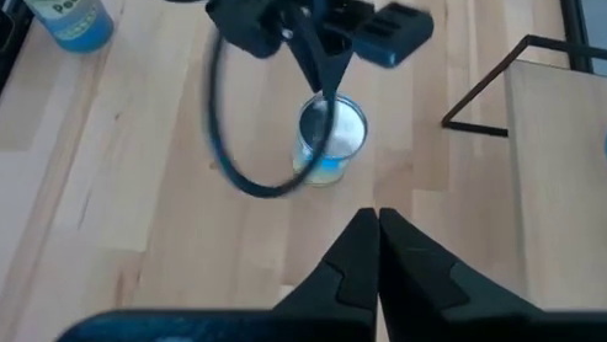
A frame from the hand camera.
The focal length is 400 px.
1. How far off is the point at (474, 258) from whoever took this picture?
approximately 45.1 cm
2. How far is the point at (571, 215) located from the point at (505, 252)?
approximately 14.8 cm
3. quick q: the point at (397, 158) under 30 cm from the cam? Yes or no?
no
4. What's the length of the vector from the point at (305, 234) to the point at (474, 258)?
approximately 19.7 cm
